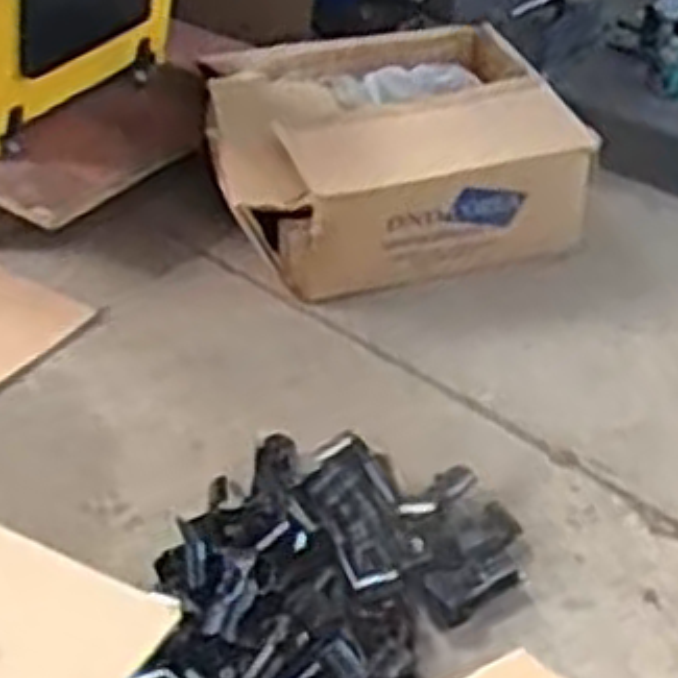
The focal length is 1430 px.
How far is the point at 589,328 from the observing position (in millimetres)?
1405

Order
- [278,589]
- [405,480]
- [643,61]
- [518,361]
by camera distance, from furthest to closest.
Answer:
[643,61] > [518,361] > [405,480] > [278,589]

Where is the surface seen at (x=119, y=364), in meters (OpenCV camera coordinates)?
(-0.207, 0.023, 1.351)

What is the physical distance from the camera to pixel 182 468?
4.206 ft

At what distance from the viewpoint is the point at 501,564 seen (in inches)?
45.46

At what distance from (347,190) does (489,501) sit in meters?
0.34

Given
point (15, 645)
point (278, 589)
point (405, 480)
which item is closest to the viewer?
point (15, 645)

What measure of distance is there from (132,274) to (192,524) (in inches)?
17.55

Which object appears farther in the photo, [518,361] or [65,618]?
[518,361]

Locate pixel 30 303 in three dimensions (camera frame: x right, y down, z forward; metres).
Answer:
(-0.312, -0.036, 1.441)

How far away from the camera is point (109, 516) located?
1213 mm

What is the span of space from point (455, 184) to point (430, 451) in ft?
0.98

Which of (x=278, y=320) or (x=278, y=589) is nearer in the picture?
(x=278, y=589)

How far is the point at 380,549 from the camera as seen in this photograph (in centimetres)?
112.9

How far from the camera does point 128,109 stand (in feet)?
5.17

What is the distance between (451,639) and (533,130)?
0.56 m

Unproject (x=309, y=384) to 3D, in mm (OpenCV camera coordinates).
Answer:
(-27, 41, 1318)

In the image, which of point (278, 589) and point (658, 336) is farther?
point (658, 336)

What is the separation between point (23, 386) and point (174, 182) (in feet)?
1.00

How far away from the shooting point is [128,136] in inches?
60.90

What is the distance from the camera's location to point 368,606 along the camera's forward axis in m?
1.06

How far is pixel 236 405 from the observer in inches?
51.77

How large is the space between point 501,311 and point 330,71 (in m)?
0.34
